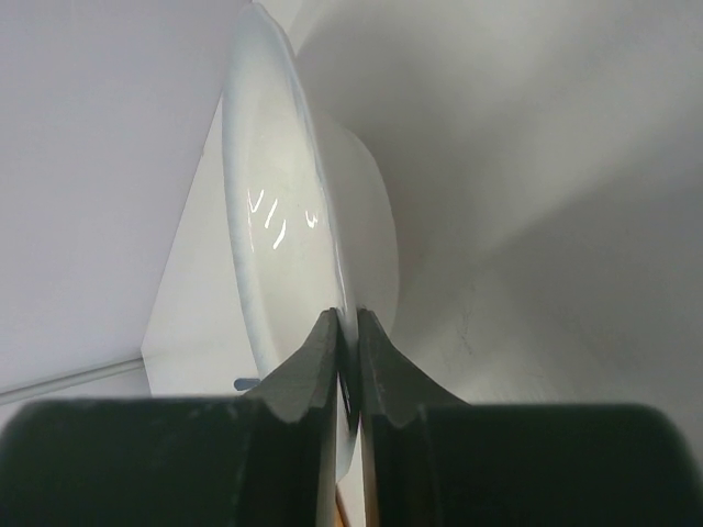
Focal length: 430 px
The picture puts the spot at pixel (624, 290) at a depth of 12.5 centimetres.
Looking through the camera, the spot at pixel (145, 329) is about 85.8 centimetres away.
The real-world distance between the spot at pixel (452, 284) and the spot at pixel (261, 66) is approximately 13.1 centimetres.
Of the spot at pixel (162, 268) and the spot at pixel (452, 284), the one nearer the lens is the spot at pixel (452, 284).
